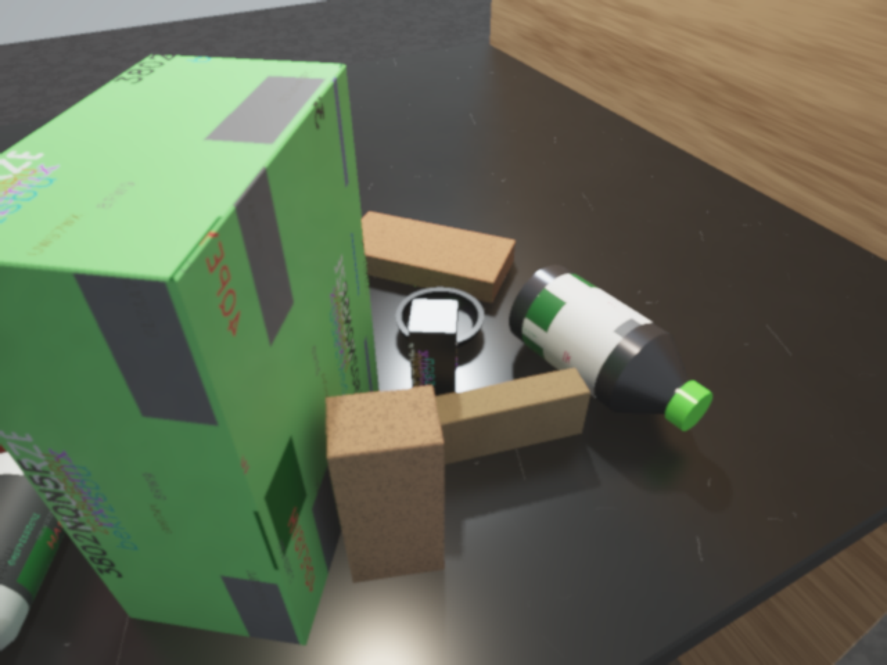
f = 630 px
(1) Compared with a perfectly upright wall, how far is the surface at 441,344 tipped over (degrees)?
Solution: 0
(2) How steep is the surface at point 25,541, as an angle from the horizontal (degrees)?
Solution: 57
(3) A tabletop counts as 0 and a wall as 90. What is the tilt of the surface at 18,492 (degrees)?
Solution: 26
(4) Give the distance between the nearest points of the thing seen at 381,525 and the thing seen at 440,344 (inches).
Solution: 2.7
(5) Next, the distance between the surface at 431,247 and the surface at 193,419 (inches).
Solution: 14.7
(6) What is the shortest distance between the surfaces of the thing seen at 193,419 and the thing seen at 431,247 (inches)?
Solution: 5.4
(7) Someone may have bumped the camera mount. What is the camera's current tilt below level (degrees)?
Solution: 42
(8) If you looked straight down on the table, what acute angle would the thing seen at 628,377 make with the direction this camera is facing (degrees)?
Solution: 38
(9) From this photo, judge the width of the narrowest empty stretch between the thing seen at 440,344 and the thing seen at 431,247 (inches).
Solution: 4.4
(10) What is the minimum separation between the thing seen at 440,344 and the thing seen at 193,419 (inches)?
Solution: 1.0
